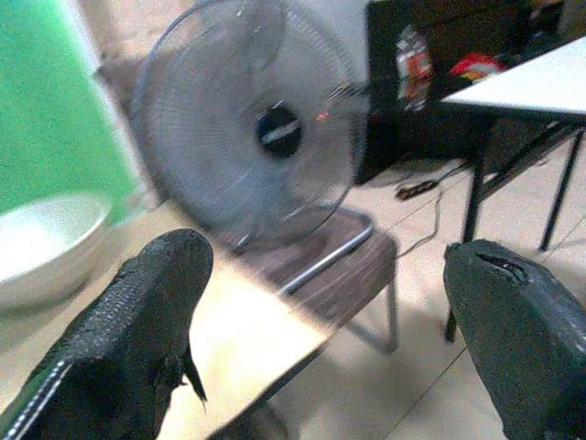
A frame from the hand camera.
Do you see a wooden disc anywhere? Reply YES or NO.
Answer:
NO
